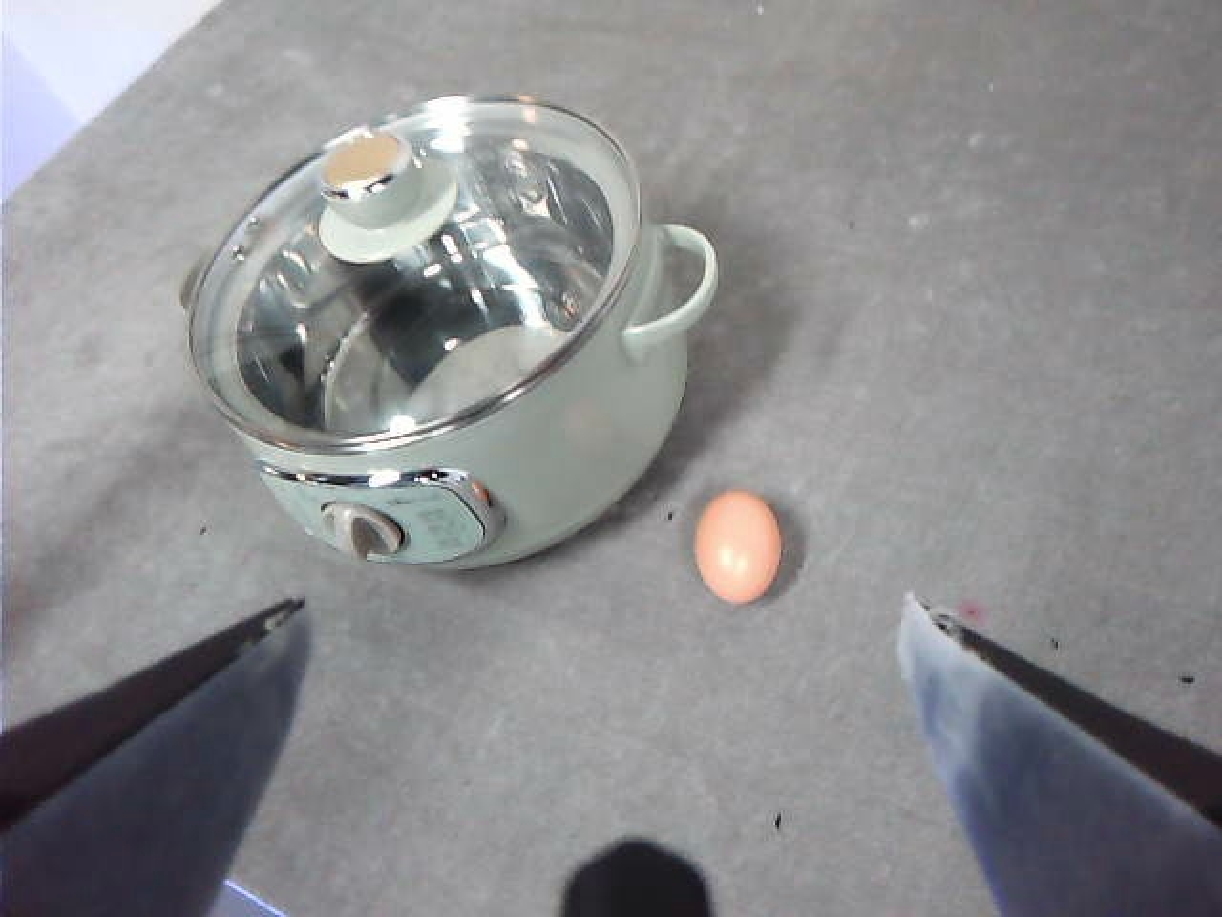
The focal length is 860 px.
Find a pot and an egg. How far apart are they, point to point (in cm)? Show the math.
Pot: pixel (575, 440), depth ≈ 40.7 cm
Egg: pixel (739, 547), depth ≈ 41.4 cm
Gap across the image ≈ 9.4 cm
Depth gap = 41.4 - 40.7 = 0.7 cm
Distance = sqrt(gap across the image^2 + depth gap^2) = sqrt(9.4^2 + 0.7^2) = 9.4 cm
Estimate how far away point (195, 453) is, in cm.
58.1
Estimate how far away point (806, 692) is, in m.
0.406
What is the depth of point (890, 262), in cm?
53.4
